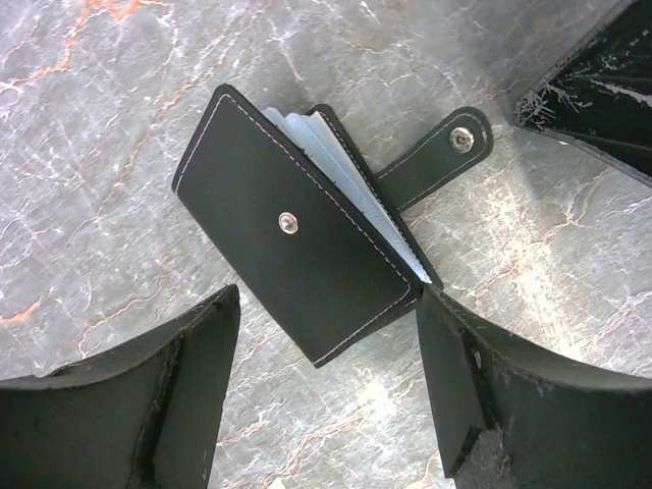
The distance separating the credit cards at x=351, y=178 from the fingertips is 0.054 meters.
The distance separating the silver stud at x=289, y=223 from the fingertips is 0.031 meters.
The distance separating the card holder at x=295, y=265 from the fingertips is 0.018 meters.
